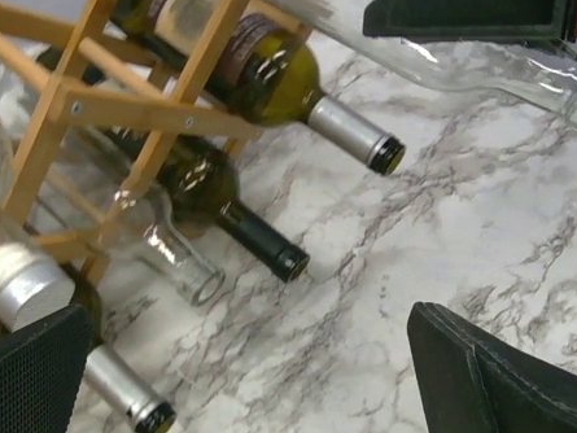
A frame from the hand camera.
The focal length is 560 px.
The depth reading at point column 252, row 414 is 44.2 cm.
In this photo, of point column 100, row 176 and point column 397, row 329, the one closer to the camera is point column 100, row 176.
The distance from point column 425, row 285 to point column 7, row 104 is 38.5 cm.
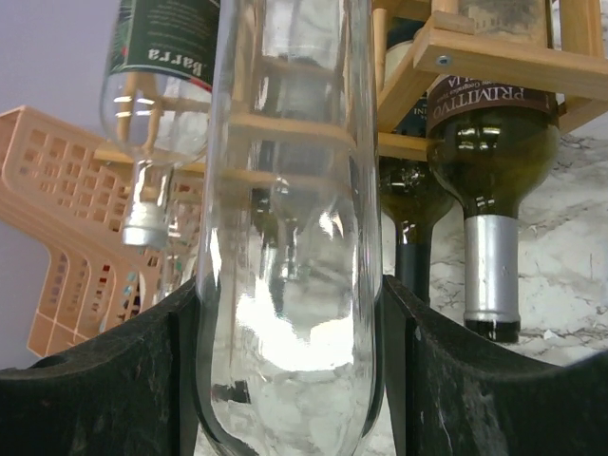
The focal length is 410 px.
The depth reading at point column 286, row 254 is 13.3 cm.
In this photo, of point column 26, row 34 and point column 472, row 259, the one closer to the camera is point column 472, row 259.
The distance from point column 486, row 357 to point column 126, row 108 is 30.3 cm.
